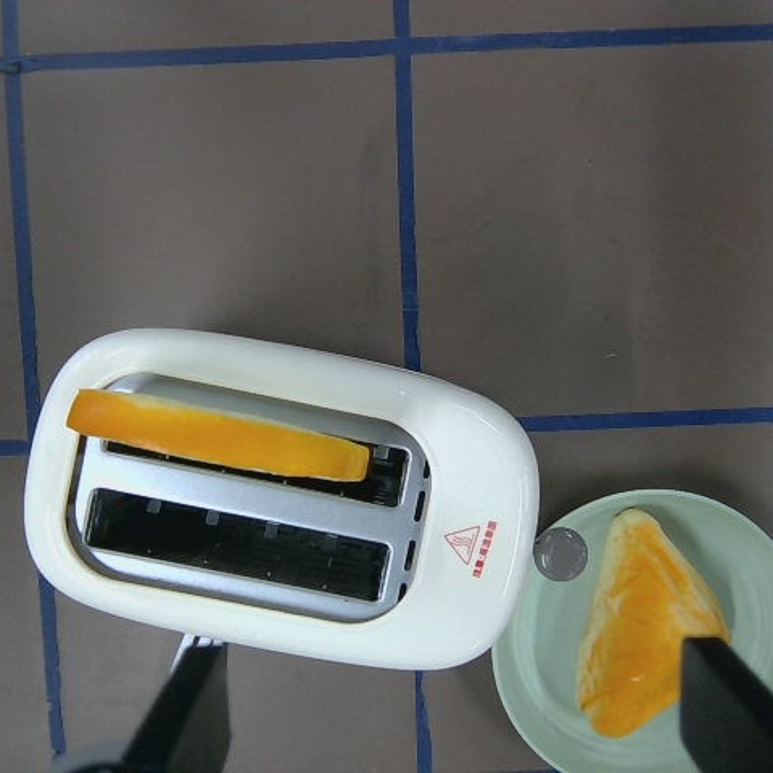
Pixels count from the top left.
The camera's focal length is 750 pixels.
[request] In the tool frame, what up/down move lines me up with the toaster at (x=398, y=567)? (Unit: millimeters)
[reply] 39 down
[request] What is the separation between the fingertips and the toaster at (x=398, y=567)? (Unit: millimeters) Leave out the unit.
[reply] 165
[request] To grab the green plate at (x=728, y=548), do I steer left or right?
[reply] right
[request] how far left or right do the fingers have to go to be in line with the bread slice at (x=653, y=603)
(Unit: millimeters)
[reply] 141 right
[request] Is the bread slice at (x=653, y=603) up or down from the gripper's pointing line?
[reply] down
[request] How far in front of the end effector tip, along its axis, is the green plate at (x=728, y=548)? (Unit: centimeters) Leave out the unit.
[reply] 31.1
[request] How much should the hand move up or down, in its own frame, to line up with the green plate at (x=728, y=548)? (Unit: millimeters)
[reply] 80 down
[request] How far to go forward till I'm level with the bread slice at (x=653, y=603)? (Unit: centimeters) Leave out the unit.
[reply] 27.3
